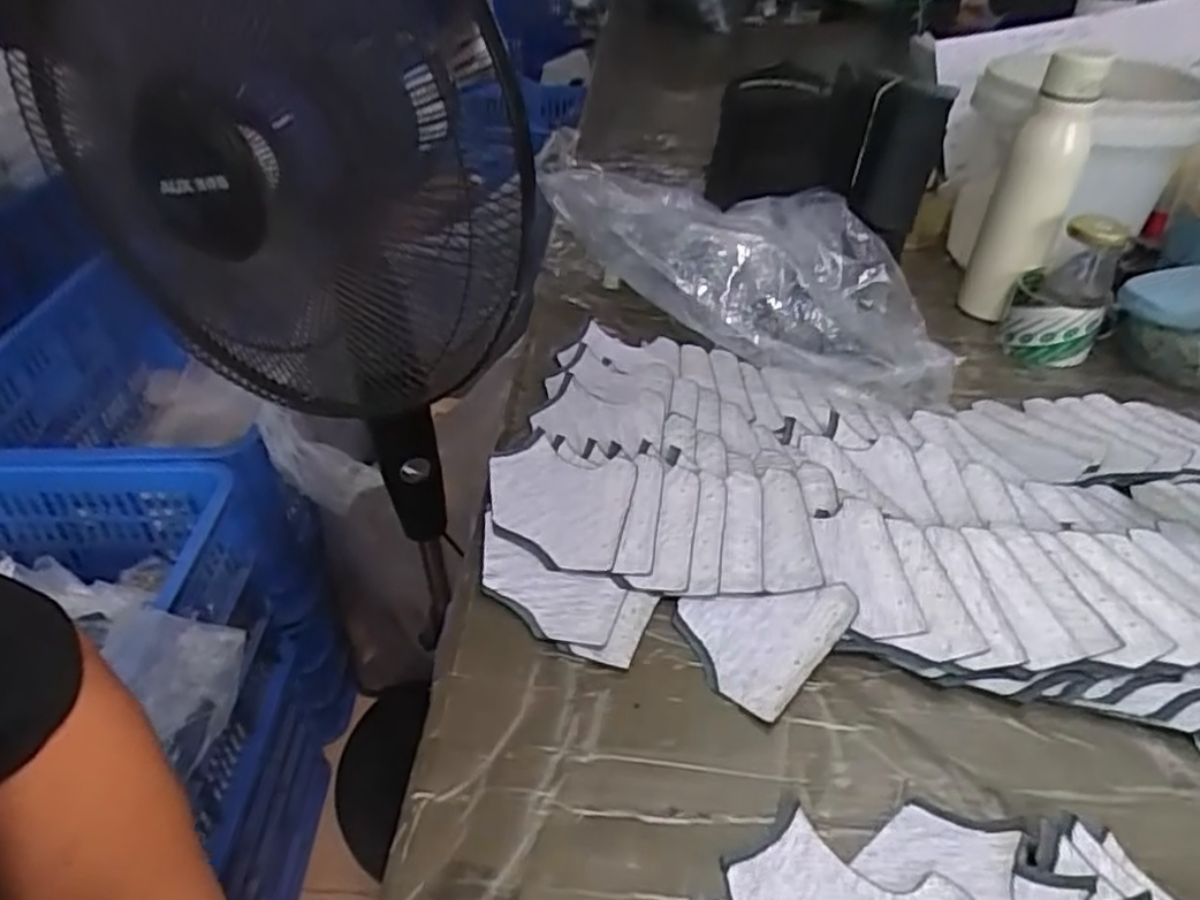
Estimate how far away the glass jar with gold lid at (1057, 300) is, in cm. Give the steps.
Opposite edges: (1098, 215), (1034, 365)
Real size ≈ 14.9 cm
Apparent size = sqrt((1098 - 1034)^2 + (365 - 215)^2) = 163 px
Focal length ≈ 800 px
Depth = focal length * real size / apparent size = 800 * 14.9 / 163 = 73.1 cm
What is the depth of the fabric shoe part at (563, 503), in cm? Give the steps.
Opposite edges: (490, 491), (633, 491)
Real size ≈ 9.9 cm
Apparent size = 633 - 490 = 143 px
Depth = focal length * real size / apparent size = 800 * 9.9 / 143 = 55.4 cm
